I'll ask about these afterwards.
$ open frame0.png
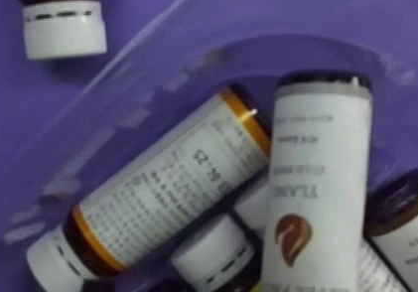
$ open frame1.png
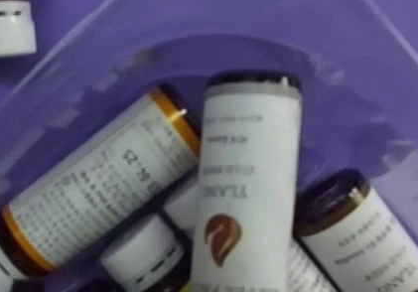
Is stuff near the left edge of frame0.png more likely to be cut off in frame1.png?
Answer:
yes
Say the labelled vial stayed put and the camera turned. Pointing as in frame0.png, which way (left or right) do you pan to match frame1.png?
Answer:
right
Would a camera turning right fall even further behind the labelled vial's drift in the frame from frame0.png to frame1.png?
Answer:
yes
